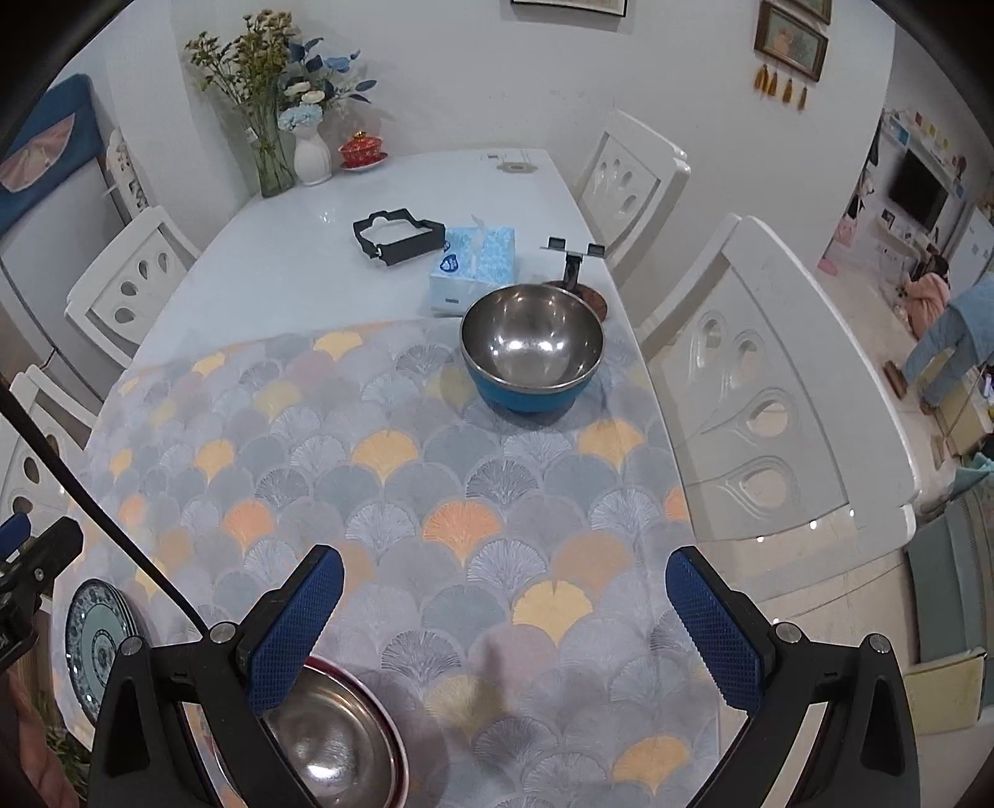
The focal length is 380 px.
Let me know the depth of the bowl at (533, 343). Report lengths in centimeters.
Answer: 34cm
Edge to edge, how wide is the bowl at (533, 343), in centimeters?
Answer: 12cm
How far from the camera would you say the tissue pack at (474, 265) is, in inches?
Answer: 15in
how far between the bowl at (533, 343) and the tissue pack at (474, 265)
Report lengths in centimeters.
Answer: 12cm
